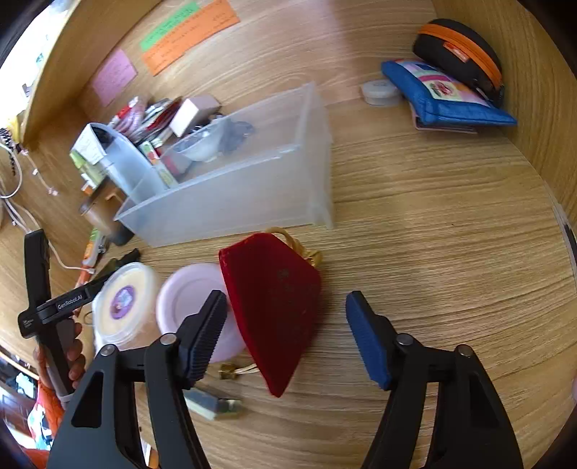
### Along the viewing direction, how far away is the blue pouch at (443, 96), in inches?
approx. 5.5 inches

### Find the depth of the red velvet pouch at (273, 310). Give it in inches.
approx. 3.9 inches

### What's the camera depth reading for pixel (303, 421), in inches?
approx. 3.8 inches

### Which of pixel (217, 416) or pixel (299, 53) is the shorter distance from the camera?
pixel (217, 416)

### Tell me if pixel (251, 214) is nearer to the camera than 3 inches. True or false?
false

### Can you see whether pixel (429, 348) or pixel (344, 60) is farther from the camera?
pixel (344, 60)

### Could you check if pixel (122, 240) is closer to the camera than 20 inches? True or false?
true

### If I drew a straight line from the red velvet pouch at (273, 310) to the blue pouch at (443, 96), how long would it be, in inches?
approx. 9.3 inches

